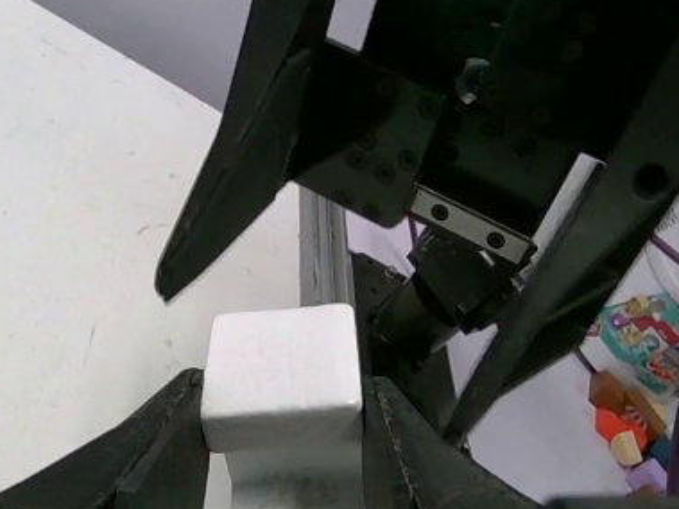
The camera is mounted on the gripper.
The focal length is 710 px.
* **dist the surface at <464, 275> to the surface at <588, 384> (millimetres):** 405
* **dist the surface at <520, 454> to the surface at <552, 81> (millimetres):** 508
* **dist the surface at <615, 181> to the surface at <565, 258> (millimetres):** 21
* **further back: the surface at <565, 258> or the surface at <520, 454>:** surface at <520, 454>
